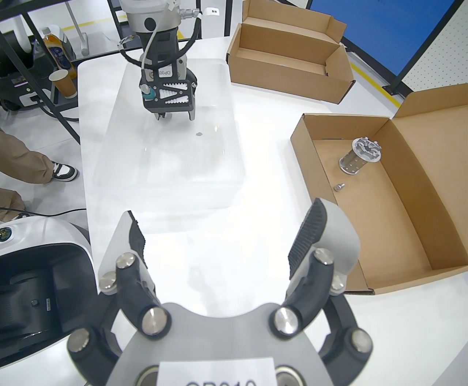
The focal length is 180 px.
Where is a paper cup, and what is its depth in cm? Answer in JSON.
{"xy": [60, 78], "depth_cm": 65.0}
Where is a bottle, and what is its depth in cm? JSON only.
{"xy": [52, 42], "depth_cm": 63.9}
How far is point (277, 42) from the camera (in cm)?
53.5
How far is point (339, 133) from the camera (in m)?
0.392
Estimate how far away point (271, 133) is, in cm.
40.5
